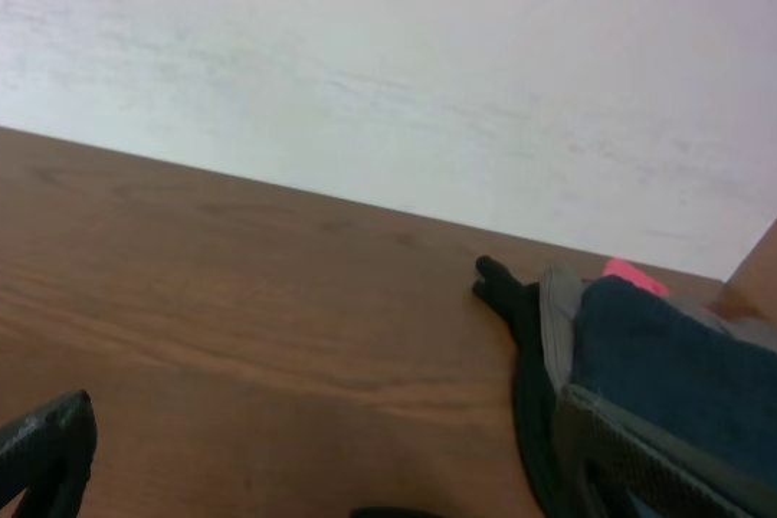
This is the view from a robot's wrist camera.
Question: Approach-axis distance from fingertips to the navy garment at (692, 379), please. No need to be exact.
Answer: roughly 8 inches

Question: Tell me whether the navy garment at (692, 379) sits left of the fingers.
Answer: nope

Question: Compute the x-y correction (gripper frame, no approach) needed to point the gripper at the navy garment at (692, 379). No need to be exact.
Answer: 10 inches right, 6 inches down

